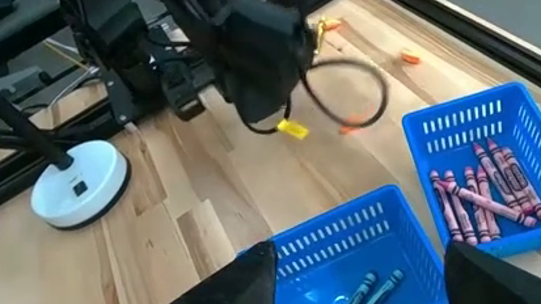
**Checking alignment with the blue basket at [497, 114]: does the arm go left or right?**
right

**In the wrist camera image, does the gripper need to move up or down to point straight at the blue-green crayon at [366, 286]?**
down

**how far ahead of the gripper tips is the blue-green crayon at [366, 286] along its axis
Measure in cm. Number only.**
22.0

